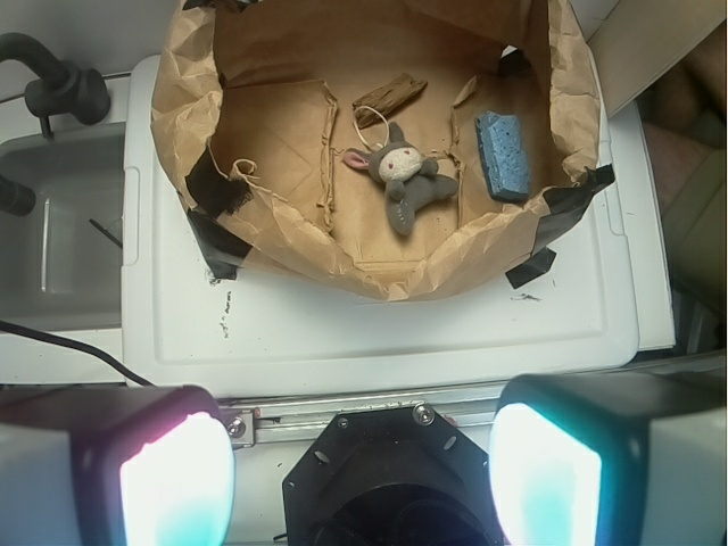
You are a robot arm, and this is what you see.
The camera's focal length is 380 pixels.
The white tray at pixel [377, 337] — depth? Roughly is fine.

0.27 metres from the camera.

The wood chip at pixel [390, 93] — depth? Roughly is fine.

0.28 metres from the camera.

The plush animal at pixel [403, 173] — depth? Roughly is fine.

0.25 metres from the camera.

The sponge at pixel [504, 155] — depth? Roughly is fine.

0.26 metres from the camera.

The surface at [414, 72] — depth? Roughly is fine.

0.28 metres from the camera.

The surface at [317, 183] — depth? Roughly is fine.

0.27 metres from the camera.

